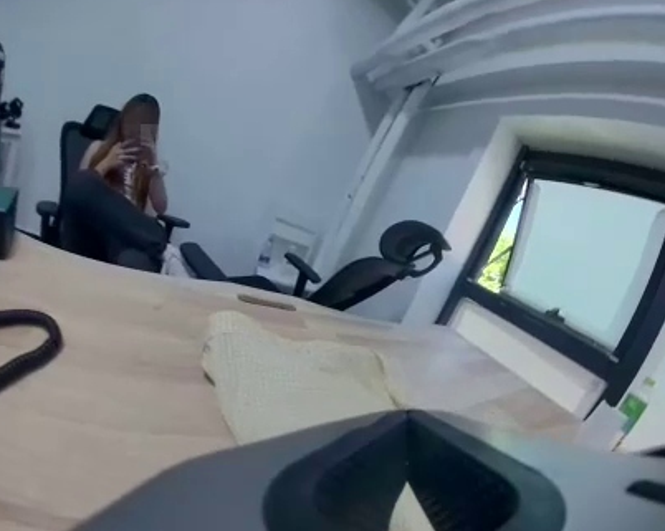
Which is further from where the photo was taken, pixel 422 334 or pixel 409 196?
pixel 409 196

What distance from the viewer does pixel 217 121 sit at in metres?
1.443

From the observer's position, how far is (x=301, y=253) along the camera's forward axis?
6.154 feet

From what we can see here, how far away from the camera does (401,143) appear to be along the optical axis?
5.080 ft

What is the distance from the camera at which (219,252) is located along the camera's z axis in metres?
1.688

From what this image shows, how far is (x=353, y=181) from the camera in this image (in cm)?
164.4

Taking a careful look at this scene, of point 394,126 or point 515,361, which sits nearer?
point 515,361

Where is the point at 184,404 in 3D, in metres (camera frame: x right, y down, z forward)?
(-0.143, 0.121, 0.205)

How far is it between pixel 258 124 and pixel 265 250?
803 millimetres

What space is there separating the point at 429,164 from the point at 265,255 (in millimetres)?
1146

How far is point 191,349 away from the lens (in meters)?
0.282

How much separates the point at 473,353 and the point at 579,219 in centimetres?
98.4

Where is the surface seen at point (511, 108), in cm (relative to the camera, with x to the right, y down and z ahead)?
(82.3, -81.6, 92.0)

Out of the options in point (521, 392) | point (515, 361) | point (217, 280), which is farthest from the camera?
point (515, 361)

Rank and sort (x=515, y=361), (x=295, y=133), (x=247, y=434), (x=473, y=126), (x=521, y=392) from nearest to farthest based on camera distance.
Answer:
(x=247, y=434) < (x=521, y=392) < (x=515, y=361) < (x=473, y=126) < (x=295, y=133)

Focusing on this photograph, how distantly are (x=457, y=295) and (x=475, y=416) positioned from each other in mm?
983

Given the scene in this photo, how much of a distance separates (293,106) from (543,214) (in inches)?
66.37

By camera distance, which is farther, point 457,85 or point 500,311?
point 457,85

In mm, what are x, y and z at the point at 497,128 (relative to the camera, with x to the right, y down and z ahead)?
(754, -702, 967)

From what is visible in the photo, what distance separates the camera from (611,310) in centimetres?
68.0

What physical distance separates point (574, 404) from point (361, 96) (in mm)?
2265

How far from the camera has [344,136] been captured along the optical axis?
176.0 cm

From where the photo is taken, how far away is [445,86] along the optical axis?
4.242ft
